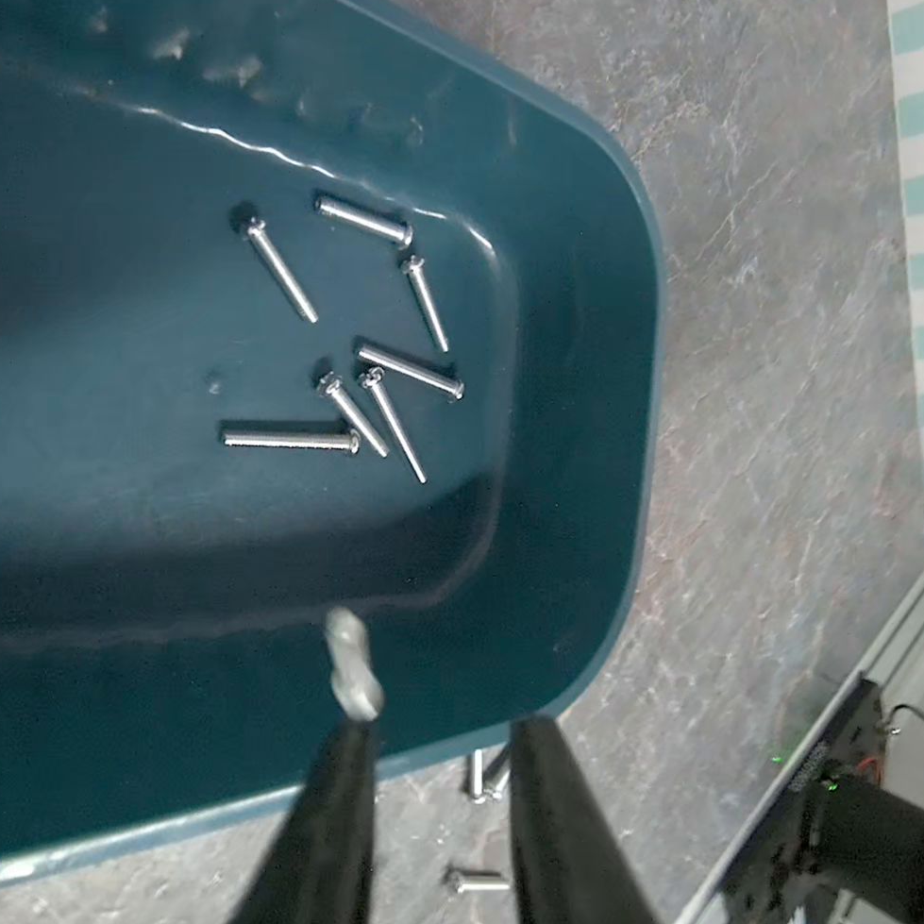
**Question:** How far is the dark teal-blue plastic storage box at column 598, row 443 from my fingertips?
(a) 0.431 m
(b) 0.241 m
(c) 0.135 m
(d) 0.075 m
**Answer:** c

